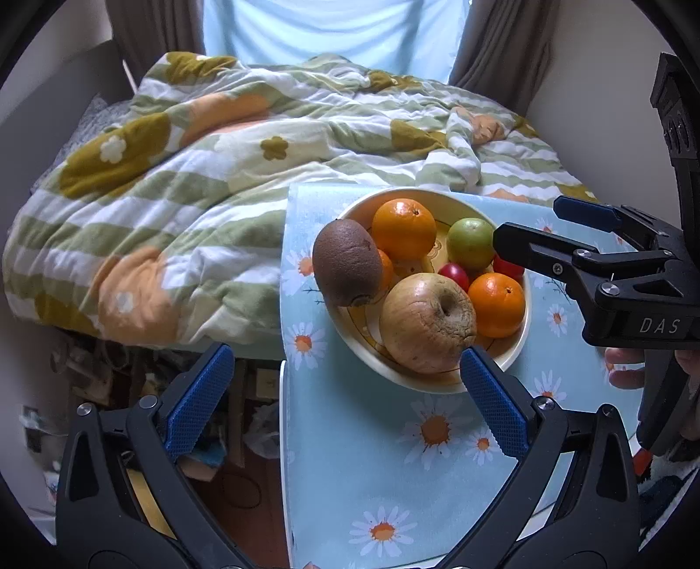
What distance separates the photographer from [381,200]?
0.254m

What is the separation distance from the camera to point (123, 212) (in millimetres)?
421

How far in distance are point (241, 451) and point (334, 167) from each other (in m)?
0.774

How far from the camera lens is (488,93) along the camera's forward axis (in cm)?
108.3

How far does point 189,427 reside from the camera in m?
0.065

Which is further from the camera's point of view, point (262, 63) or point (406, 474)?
point (262, 63)

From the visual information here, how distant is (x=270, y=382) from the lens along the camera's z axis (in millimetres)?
642

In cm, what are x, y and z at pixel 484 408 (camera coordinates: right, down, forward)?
(5.1, 5.3, 8.2)

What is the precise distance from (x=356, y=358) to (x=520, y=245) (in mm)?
149

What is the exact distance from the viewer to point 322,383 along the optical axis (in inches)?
7.60

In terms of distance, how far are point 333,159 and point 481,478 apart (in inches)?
25.01

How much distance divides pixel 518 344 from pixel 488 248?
9.0 cm

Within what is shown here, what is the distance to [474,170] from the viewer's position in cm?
54.2

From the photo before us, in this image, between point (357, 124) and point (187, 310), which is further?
point (357, 124)

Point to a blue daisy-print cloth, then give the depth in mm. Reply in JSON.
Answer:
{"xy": [372, 473], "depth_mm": 160}

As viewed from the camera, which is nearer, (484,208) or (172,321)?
(484,208)

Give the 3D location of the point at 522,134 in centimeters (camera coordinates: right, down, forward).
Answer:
(71.7, -54.9, 83.7)

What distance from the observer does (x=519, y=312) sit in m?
0.187
